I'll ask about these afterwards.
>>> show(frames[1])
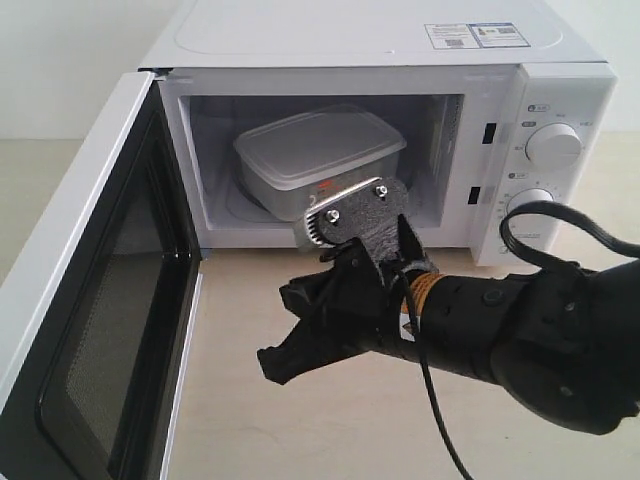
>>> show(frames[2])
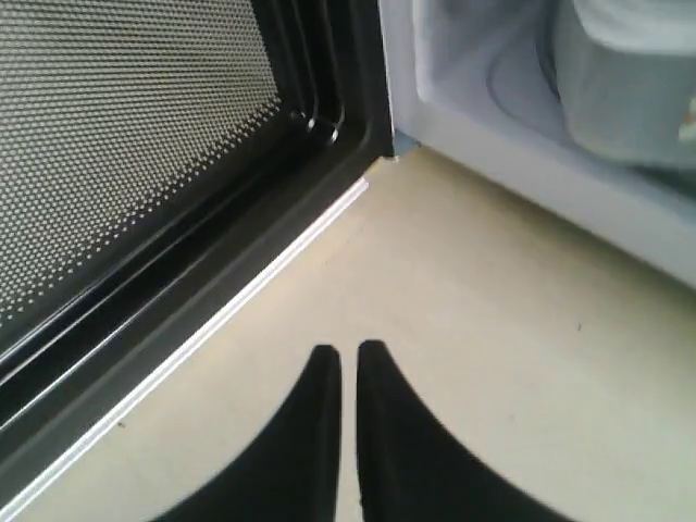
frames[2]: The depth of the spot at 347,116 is 28.7 cm.
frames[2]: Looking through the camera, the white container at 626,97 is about 19.4 cm away.
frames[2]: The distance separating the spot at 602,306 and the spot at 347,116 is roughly 15.9 cm.
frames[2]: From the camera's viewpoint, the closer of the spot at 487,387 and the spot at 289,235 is the spot at 487,387.
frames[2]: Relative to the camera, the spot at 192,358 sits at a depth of 26.8 cm.
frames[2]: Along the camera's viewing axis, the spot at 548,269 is 27.5 cm out.
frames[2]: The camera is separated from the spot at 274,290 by 28.8 cm.
